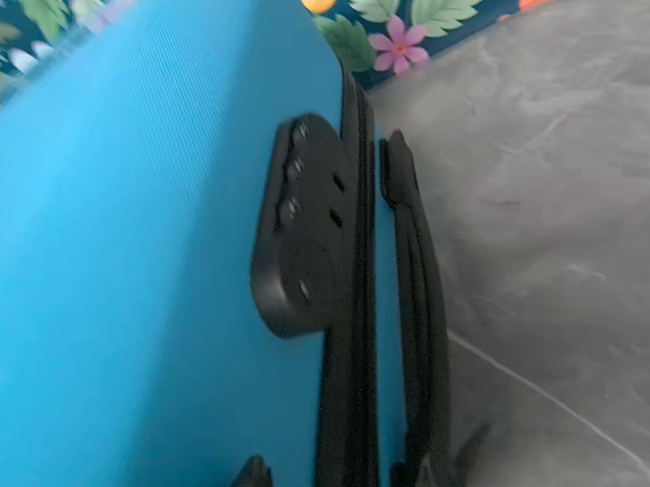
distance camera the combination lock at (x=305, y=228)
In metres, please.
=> 0.132 metres
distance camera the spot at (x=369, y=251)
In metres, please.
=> 0.165 metres
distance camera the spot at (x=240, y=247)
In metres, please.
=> 0.120 metres
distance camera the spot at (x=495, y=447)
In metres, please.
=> 0.203 metres
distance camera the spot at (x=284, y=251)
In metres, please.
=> 0.122 metres
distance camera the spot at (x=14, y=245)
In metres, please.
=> 0.112 metres
